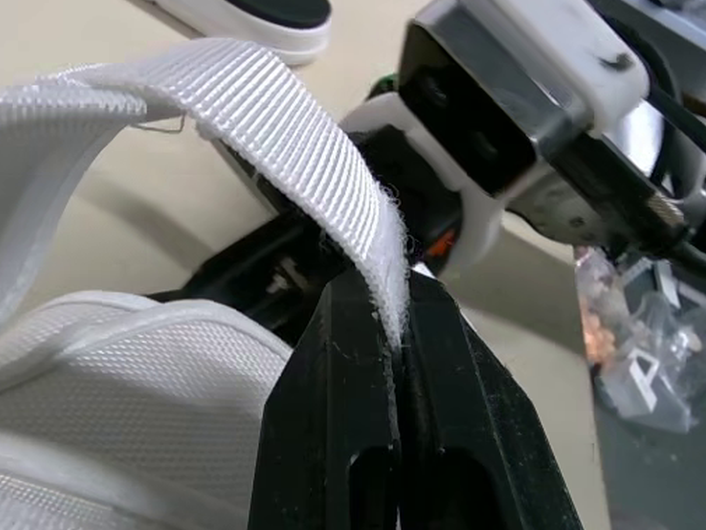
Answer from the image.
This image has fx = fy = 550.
what is distance of the point at x=422, y=420 to the camera
[a] 1.5 in [b] 2.5 in [c] 0.9 in [d] 0.5 in

b

How long would a straight line from the point at x=422, y=420 to the point at x=104, y=299 be?
[a] 6.0 in [b] 3.1 in

b

distance from camera to the point at x=164, y=11?
[a] 11.7 in [b] 23.3 in [c] 5.8 in

a

Figure out whether the point at x=576, y=435 or the point at x=203, y=354 is nearer the camera.
[a] the point at x=203, y=354 [b] the point at x=576, y=435

a

Which is the closer of the two, the point at x=104, y=299 or the point at x=256, y=106?
[a] the point at x=256, y=106 [b] the point at x=104, y=299

a

what depth is the point at x=111, y=477 at
[a] 3.7 in [b] 7.3 in [c] 14.2 in

a

